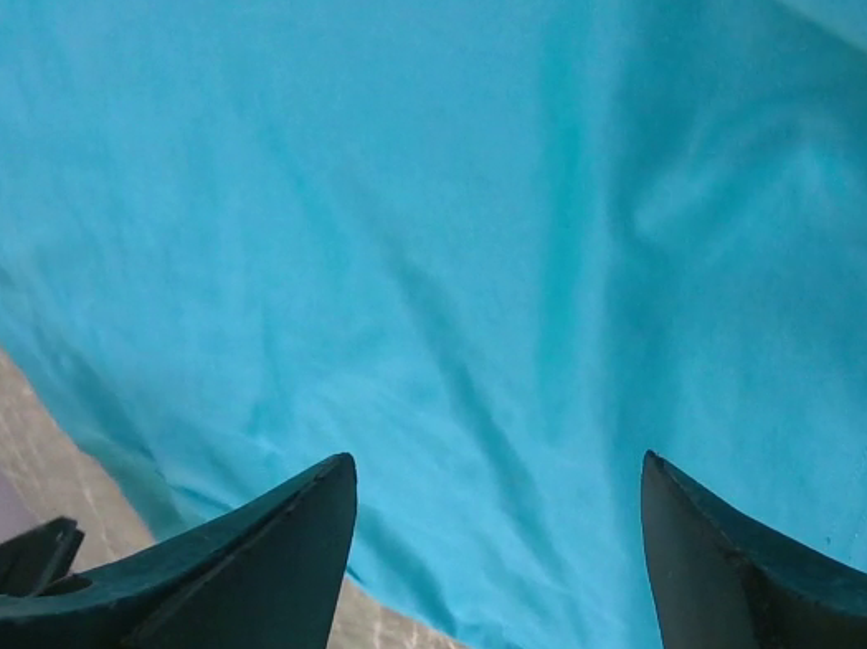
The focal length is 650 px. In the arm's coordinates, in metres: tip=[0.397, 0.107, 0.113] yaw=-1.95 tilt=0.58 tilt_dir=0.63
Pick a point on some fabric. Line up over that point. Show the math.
Fabric: at (492, 246)
Going straight down, the gripper lands at: (641, 306)
Gap right in the image ≈ -0.057 m
Gap up in the image ≈ 0.011 m
Image right, in the arm's axes = (cos(yaw), sin(yaw)) = (cos(-1.95), sin(-1.95)) = (-0.370, -0.929)
Image up, in the arm's axes = (-sin(yaw), cos(yaw)) = (0.929, -0.370)
Move = gap right · image right + gap up · image up = -0.057 · (-0.370, -0.929) + 0.011 · (0.929, -0.370) = (0.031, 0.049) m
Goal = tip + move = (0.397, 0.107) + (0.031, 0.049) = (0.428, 0.156) m
Distance to move = √(0.031² + 0.049²) = 0.058 m
Lined up before the move (within 0.02 m)? 0.058 ≥ 0.02, so no
